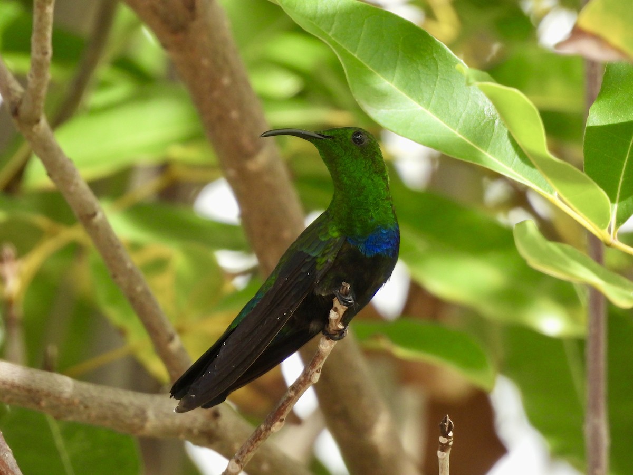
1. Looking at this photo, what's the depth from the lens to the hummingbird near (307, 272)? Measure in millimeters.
Around 335 mm.
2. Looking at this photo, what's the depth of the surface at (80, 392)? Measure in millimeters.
Around 372 mm.
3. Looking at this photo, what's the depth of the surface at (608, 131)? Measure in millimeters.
Around 327 mm.
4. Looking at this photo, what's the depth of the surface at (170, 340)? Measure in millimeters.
Around 400 mm.
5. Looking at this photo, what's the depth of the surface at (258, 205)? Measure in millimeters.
Around 456 mm.
